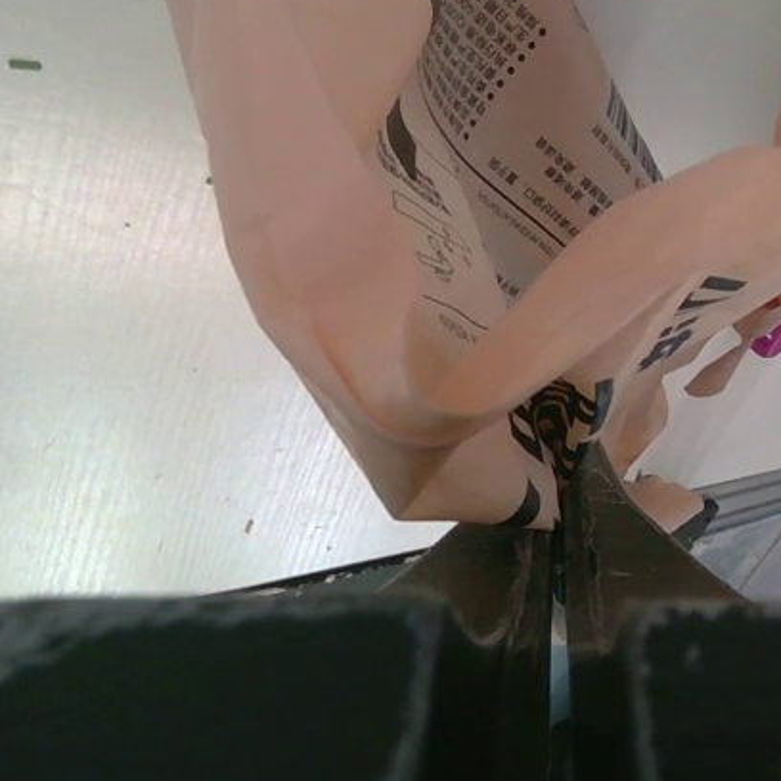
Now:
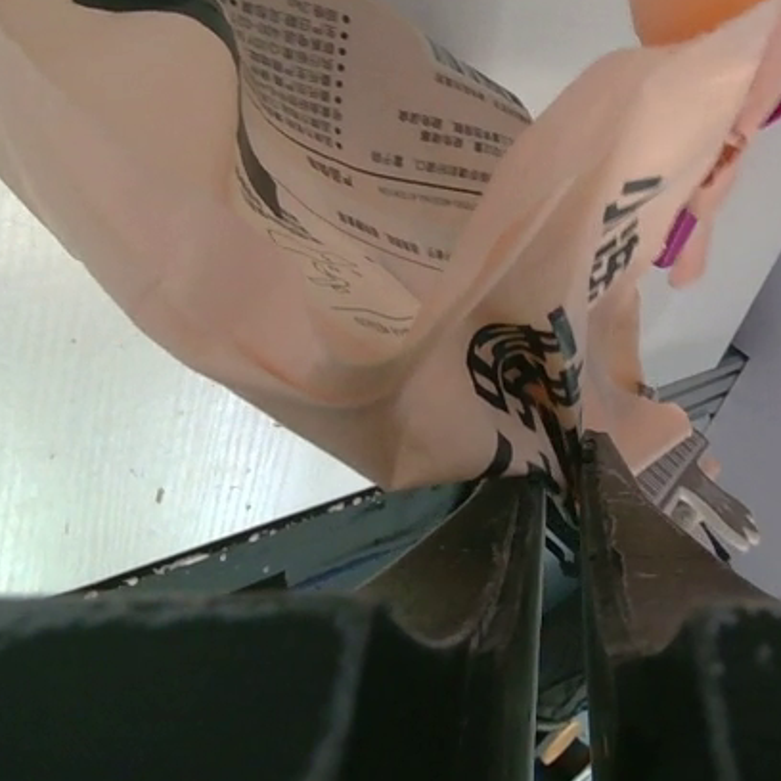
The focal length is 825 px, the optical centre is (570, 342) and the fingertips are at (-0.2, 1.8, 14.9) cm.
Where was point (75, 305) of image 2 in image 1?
[202, 335]
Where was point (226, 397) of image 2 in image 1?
[323, 433]
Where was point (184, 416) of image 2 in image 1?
[283, 452]
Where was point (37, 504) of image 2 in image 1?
[137, 520]
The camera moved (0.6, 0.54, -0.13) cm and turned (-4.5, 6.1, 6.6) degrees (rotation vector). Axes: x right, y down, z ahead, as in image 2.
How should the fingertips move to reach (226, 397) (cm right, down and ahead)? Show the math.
Same point in image 1: (323, 433)
Lens distortion: small
With the camera's turn undone = (323, 433) rotated by (4.5, -6.1, -6.6) degrees = (235, 404)
Shift in x = 235 − 226 = 9 px, too small to triangulate
Estimated depth ≈ 35.8 cm
Right of the camera = (x − centre x) × depth / focal length = (226 − 570) × 35.8 / 825 = -14.9 cm
Down from the camera = (y − centre y) × depth / focal length = (397 − 342) × 35.8 / 825 = 2.4 cm
Offset = (right, down, depth) − fingertips = (-14.9, 2.4, 35.8) − (-0.2, 1.8, 14.9) = (-14.7, 0.6, 20.9) cm
Between the fingers? no
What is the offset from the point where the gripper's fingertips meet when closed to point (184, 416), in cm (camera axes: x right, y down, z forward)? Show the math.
Same point in image 1: (283, 452)
Lens distortion: small, but there's too little parallax to triangulate reliably
Estimated depth ≈ 34.5 cm
Right of the camera ≈ -16.3 cm
Down from the camera ≈ 3.1 cm
Offset = (right, down, depth) − fingertips = (-16.3, 3.1, 34.5) − (-0.2, 1.8, 14.9) = (-16.1, 1.3, 19.6) cm
Between the fingers? no
